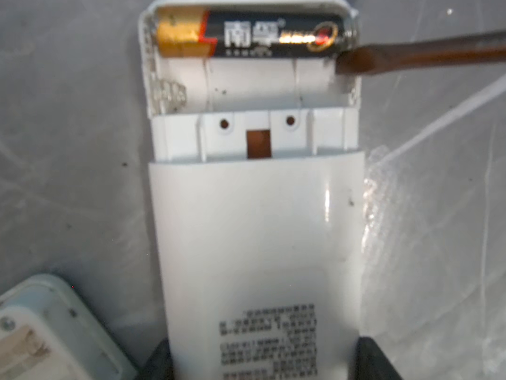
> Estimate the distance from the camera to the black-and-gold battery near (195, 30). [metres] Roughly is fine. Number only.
0.07
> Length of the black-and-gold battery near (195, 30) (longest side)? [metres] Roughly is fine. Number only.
0.04
